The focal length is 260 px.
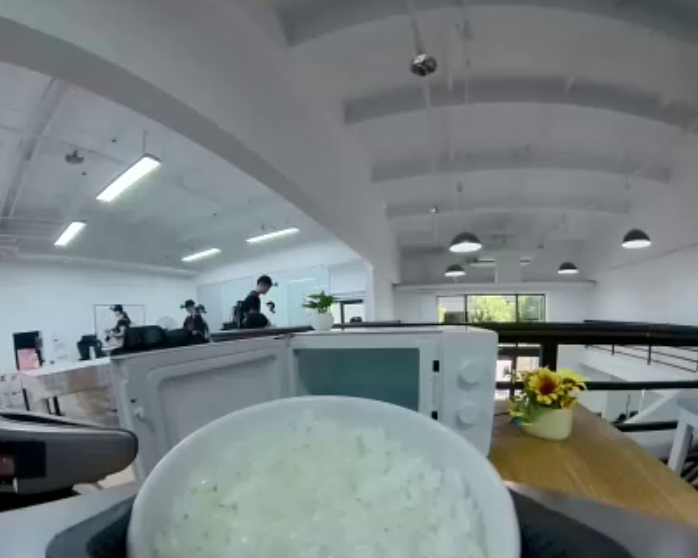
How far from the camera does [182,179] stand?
305.3 centimetres

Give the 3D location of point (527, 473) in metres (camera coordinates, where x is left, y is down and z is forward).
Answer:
(-0.331, 0.321, 0.338)

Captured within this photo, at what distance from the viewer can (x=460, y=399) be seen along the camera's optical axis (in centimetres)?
42.3

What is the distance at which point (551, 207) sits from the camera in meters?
4.16

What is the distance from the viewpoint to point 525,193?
417.7 centimetres

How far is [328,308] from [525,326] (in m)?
0.69

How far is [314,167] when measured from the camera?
2391 millimetres

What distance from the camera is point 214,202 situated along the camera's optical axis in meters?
3.68

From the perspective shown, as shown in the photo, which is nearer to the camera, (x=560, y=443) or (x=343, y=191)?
(x=560, y=443)

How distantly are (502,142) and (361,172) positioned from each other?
6.511ft

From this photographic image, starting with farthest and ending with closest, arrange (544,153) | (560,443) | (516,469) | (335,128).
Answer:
(544,153) → (335,128) → (560,443) → (516,469)

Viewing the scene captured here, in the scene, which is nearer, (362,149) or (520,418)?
(520,418)

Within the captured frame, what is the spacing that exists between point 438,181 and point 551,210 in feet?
7.25

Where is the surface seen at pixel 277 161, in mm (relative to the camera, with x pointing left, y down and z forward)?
(487, -839, 1839)

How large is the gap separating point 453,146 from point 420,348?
3.88 meters

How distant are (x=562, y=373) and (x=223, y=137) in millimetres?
1776

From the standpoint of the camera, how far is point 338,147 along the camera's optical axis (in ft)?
9.64

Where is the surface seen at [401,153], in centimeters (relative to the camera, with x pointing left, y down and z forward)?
(-73.4, -179.4, 374.0)

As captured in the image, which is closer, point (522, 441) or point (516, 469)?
point (516, 469)

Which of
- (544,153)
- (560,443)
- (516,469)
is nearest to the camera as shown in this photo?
(516,469)

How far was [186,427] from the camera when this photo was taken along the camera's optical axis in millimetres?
309

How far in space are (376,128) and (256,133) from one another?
7.171ft

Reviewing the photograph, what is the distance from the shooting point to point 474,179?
404.5cm
